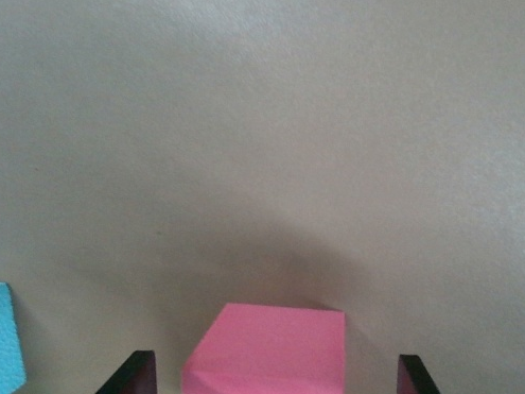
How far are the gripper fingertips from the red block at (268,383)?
Close to 19 millimeters.
